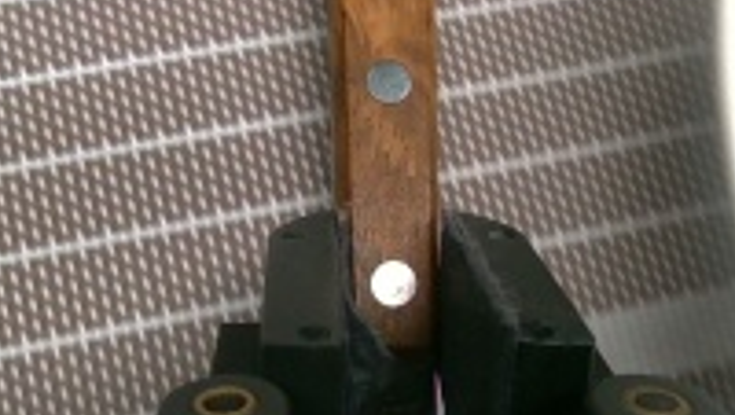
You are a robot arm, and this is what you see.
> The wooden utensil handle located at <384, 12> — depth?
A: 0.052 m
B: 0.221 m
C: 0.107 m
C
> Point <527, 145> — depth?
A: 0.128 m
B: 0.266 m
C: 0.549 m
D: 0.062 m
A
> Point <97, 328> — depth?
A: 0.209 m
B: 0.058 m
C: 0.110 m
C
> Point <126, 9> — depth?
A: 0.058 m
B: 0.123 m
B
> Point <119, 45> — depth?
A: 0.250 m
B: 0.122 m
B
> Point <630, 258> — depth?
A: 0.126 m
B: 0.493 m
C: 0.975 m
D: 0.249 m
A
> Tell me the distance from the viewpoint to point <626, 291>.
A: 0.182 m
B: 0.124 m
B
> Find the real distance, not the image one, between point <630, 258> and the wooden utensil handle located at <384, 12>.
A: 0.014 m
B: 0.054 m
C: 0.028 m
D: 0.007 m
B
